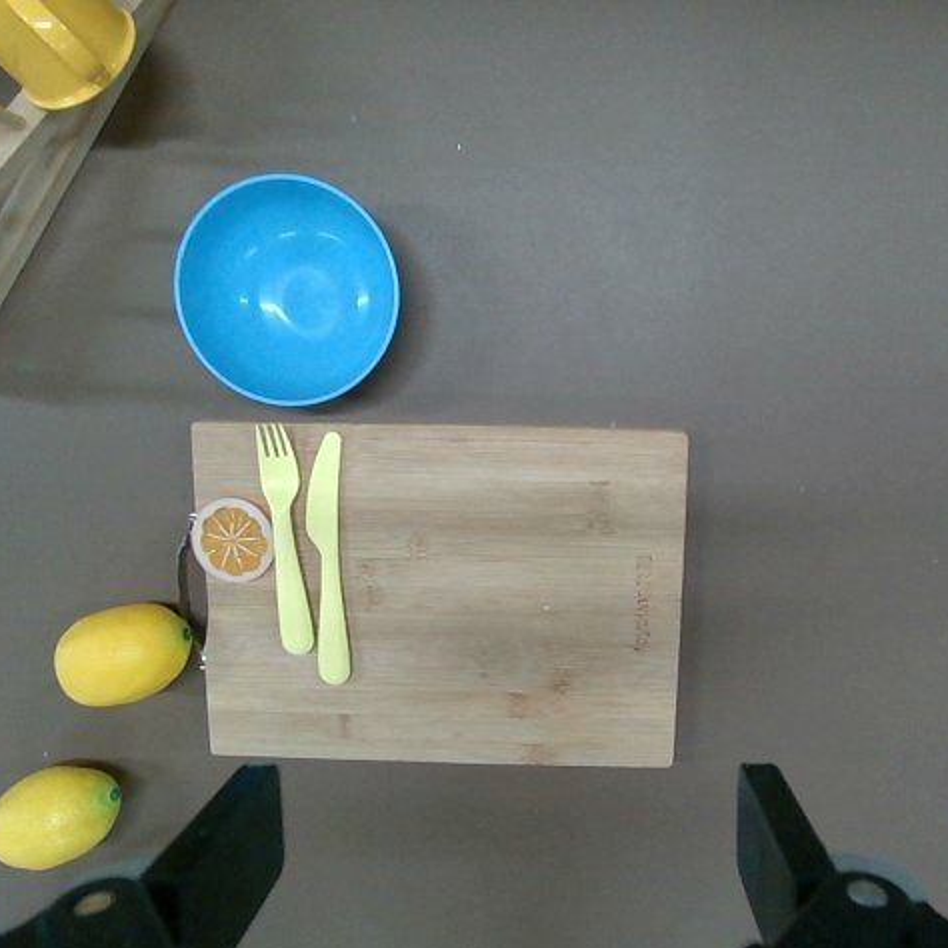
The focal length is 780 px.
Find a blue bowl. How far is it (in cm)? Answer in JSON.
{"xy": [285, 265], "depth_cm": 49.3}
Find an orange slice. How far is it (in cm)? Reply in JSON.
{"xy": [231, 541], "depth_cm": 51.9}
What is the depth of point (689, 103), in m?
0.492
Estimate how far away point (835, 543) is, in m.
0.533
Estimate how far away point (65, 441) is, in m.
0.527
